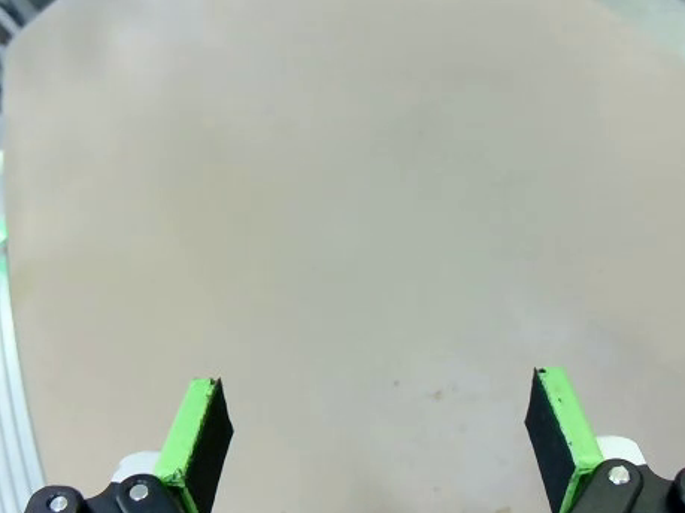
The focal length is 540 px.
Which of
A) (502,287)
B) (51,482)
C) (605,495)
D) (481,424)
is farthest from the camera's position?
(51,482)

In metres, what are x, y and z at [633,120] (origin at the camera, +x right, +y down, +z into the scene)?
(0.207, -0.096, 0.341)

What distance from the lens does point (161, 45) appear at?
0.574 metres

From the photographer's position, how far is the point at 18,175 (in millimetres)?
559

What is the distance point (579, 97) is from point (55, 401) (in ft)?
1.550

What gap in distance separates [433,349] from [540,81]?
222 mm

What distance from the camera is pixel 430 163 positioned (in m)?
0.378

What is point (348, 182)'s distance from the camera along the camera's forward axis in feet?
1.289

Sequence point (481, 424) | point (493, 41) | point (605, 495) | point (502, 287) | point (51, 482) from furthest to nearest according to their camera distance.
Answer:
point (493, 41), point (51, 482), point (502, 287), point (481, 424), point (605, 495)

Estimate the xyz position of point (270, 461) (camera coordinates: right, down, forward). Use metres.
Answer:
(-0.044, 0.126, 0.316)

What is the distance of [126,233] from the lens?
1.466 ft

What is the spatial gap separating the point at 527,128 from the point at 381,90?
0.125 m

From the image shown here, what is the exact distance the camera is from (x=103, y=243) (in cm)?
45.1

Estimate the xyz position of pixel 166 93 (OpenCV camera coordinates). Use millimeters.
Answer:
(-181, -167, 522)

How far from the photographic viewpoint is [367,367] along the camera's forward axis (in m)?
0.324

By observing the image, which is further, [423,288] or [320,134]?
[320,134]

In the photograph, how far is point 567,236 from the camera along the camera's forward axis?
0.320 metres

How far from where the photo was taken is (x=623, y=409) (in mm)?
264

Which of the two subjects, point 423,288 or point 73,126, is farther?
point 73,126

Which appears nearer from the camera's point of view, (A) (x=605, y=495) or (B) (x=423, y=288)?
(A) (x=605, y=495)

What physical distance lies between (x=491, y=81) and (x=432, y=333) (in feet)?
0.673

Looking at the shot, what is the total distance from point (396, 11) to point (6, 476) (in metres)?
0.693

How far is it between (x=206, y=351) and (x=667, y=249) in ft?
1.020
